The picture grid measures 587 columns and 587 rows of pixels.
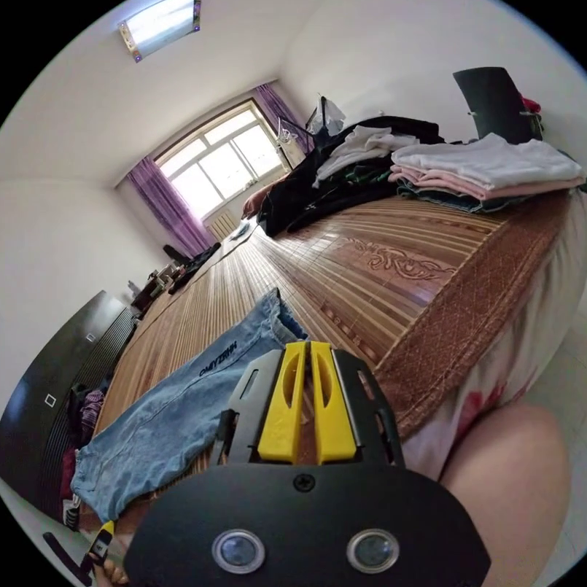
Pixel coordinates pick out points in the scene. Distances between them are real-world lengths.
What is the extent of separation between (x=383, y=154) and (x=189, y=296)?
107.1 centimetres

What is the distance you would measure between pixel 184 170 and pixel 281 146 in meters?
2.52

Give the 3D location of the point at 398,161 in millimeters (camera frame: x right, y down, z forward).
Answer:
(254, -339, 425)

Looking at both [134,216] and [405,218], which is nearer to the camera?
[405,218]

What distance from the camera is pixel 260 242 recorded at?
923 mm

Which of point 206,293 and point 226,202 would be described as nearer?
point 206,293

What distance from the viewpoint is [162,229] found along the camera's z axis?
4208 mm

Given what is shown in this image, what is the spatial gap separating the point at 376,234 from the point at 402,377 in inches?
10.34

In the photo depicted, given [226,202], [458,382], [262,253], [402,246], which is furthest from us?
[226,202]

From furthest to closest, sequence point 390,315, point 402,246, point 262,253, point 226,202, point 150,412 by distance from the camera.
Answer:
1. point 226,202
2. point 262,253
3. point 150,412
4. point 402,246
5. point 390,315

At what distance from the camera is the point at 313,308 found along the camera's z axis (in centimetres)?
34.9

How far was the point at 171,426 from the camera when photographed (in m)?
0.32

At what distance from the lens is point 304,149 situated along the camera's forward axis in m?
3.59

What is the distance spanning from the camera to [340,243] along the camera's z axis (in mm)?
411

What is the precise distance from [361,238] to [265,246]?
0.53m

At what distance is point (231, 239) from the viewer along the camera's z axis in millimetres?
1698

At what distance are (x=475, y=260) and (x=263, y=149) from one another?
18.441 feet

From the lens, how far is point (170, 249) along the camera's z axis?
14.252 feet

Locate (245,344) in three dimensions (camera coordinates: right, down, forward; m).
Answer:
(-0.096, 0.099, 0.396)

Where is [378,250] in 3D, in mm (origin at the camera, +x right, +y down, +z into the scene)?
(134, -71, 313)

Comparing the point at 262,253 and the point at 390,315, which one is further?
the point at 262,253

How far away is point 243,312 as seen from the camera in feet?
1.70

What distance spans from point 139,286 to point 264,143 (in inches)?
167.70
